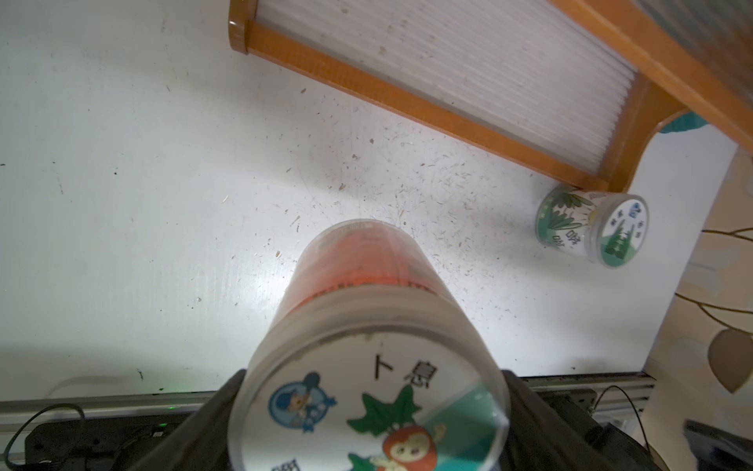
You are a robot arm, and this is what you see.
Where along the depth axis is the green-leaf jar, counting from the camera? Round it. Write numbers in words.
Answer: Twelve inches.
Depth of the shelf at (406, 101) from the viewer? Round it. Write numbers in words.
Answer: Eleven inches.
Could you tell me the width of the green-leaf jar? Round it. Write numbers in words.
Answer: Three inches.
